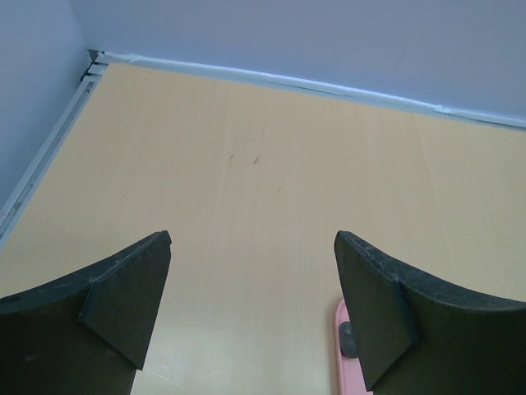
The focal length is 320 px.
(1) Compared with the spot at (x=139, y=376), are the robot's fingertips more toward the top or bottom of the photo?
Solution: Top.
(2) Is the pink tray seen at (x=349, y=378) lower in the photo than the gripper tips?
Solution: Yes.
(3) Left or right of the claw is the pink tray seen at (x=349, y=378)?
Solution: Right.
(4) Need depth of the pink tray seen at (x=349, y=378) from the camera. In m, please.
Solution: 0.301 m.
